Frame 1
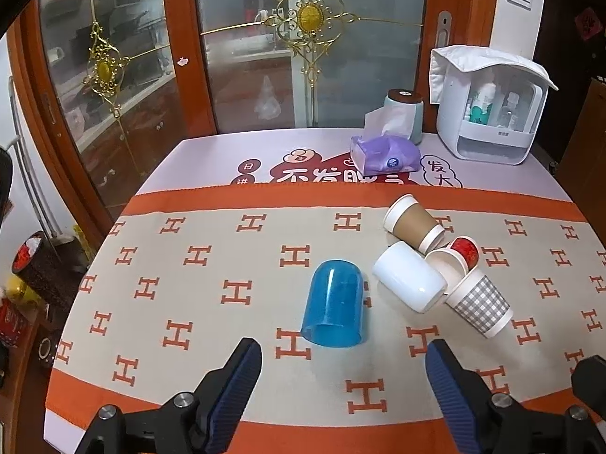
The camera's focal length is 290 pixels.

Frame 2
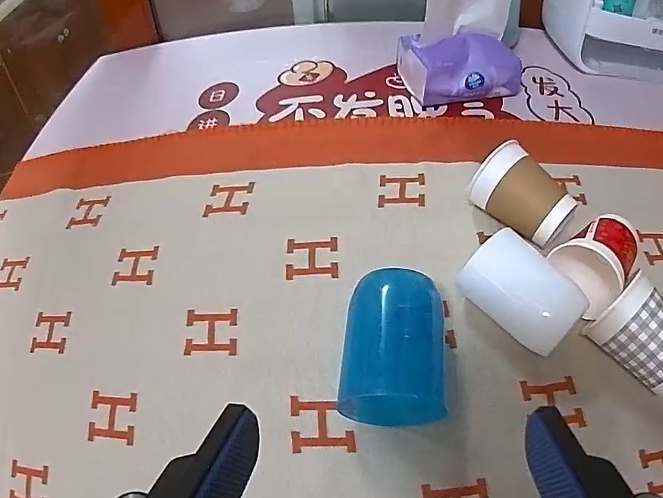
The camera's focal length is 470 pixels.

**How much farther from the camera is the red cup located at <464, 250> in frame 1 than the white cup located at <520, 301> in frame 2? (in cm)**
5.5 cm

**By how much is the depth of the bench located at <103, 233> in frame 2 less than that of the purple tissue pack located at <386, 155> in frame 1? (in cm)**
16.6 cm

